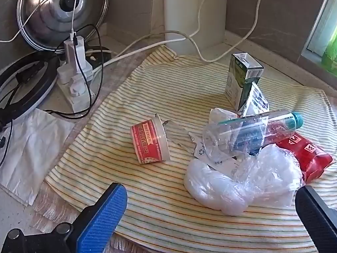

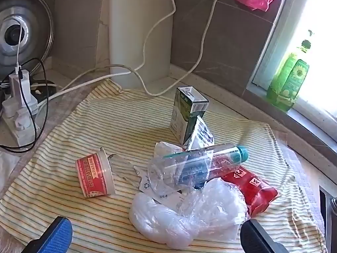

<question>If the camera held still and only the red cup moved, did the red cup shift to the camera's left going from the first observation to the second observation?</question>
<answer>yes</answer>
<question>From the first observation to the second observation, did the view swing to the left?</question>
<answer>no</answer>
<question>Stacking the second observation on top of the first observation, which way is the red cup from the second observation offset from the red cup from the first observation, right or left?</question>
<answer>left</answer>
